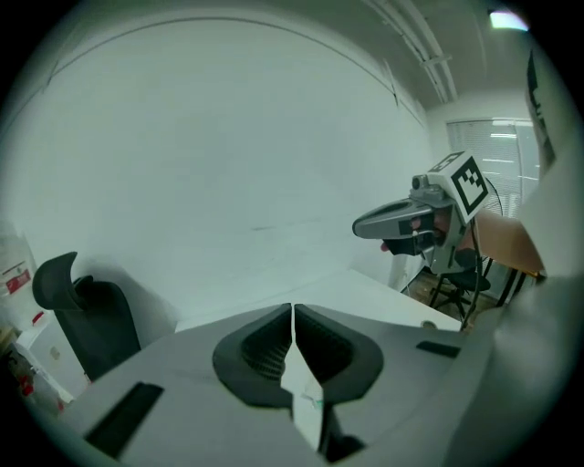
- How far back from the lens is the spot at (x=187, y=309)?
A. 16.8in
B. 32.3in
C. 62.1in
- A
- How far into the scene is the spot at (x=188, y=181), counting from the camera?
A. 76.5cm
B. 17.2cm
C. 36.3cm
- C
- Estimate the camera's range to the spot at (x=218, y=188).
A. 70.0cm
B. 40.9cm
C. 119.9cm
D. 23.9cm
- B
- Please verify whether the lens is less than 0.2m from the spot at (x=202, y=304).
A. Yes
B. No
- B
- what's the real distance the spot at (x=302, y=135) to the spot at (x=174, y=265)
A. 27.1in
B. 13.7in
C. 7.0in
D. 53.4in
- A
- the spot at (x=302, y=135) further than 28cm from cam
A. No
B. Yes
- B
